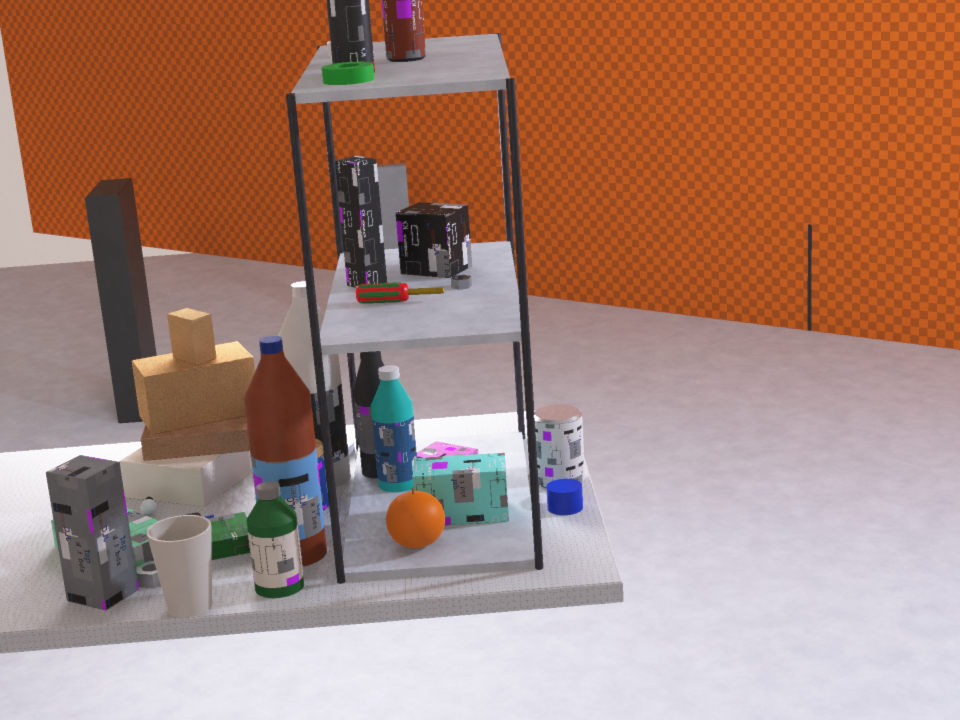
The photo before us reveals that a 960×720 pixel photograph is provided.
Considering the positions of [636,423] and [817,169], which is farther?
[817,169]

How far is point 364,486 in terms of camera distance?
2.305 meters

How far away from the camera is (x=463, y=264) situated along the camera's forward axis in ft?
7.295

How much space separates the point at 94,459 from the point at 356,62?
61.4cm

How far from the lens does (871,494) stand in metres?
3.783

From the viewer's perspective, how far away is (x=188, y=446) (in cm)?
232.9

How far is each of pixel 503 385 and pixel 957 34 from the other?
5.518 ft

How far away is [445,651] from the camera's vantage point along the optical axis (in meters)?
3.182

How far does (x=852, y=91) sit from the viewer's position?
471.1 centimetres

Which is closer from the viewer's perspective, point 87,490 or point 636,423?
point 87,490

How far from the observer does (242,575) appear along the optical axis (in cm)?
207.2

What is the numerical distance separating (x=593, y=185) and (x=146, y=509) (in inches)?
130.01

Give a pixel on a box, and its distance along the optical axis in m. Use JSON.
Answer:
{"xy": [92, 531], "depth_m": 1.965}

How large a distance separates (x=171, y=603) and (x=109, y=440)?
103.30 inches

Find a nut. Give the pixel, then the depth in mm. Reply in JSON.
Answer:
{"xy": [461, 282], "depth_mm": 2131}

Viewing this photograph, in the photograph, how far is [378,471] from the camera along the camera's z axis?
7.488ft

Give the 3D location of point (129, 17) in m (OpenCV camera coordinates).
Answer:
(-1.456, -1.423, 6.414)

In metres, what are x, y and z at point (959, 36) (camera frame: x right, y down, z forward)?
(1.390, -0.938, 4.476)

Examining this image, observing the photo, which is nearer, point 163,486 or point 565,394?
point 163,486
